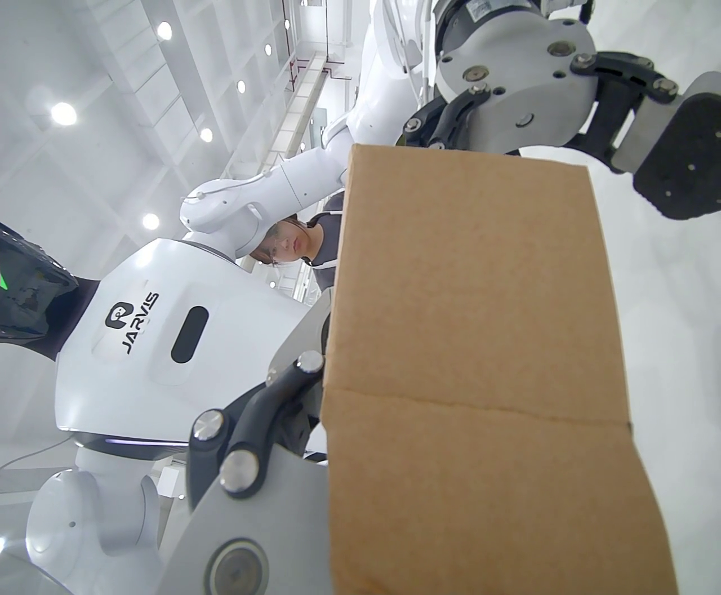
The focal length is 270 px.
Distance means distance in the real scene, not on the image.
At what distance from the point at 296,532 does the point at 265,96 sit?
7532 mm

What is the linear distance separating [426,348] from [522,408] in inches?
0.90

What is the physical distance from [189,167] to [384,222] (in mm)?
5834

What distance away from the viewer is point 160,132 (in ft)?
13.421

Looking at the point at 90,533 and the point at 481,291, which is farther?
the point at 90,533

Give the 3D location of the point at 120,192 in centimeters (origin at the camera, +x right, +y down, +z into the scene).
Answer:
(-348.5, -135.2, 387.1)

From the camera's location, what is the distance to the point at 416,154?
8.5 centimetres

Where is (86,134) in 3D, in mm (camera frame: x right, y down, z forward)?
(-3591, -1998, 3340)

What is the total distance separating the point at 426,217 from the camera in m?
0.077

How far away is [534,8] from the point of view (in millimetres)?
124

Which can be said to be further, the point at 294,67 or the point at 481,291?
the point at 294,67

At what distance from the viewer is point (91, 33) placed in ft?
9.876

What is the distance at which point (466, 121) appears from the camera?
0.399 ft

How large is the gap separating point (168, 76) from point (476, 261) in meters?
5.892

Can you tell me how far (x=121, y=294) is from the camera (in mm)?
310

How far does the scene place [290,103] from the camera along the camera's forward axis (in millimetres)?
6239
